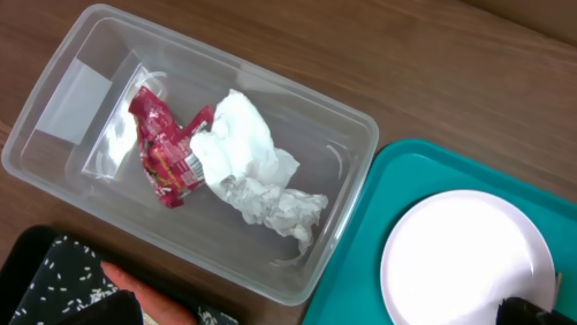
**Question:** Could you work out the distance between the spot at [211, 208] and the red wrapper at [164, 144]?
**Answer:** About 8.8 cm.

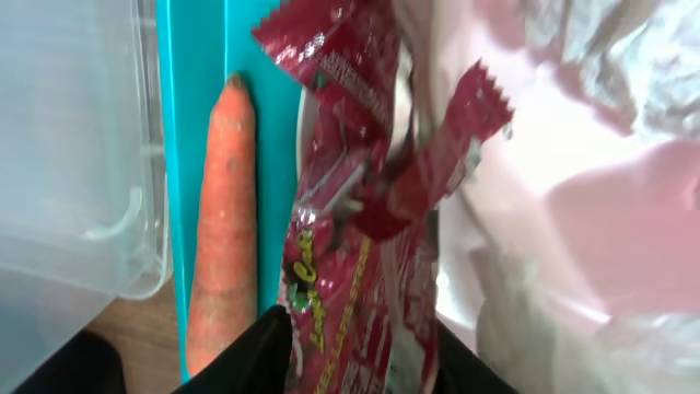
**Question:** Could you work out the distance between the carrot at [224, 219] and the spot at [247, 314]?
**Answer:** About 4.3 cm.

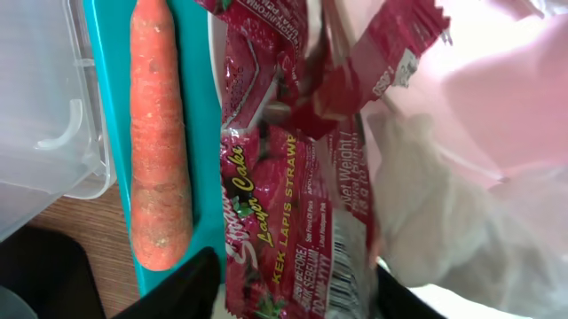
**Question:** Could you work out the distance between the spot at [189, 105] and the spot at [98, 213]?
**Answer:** About 10.4 cm.

